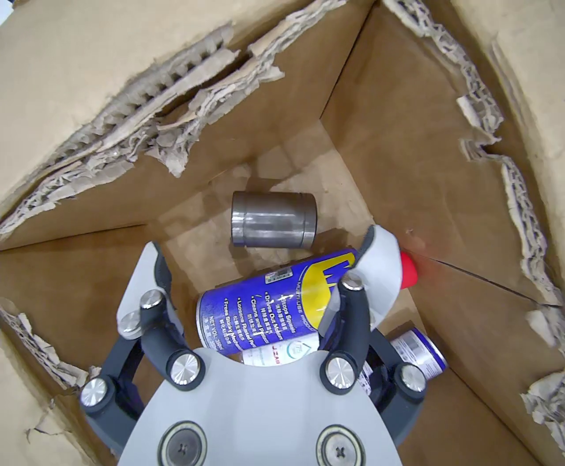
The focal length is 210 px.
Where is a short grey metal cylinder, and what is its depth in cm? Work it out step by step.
Pixel: (273, 219)
Edge pixels: (231, 218), (317, 221)
Size in pixels = √((317 - 231)² + (221 - 218)²) = 86 px
Actual size ≈ 7.2 cm
Depth = focal length × actual size / size in pixels = 210 × 7.2 / 86 = 17.6 cm
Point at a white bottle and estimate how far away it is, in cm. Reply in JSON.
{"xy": [276, 352], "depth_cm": 20.3}
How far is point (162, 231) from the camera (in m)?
0.241
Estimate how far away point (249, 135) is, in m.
0.153
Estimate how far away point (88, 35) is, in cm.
6.8
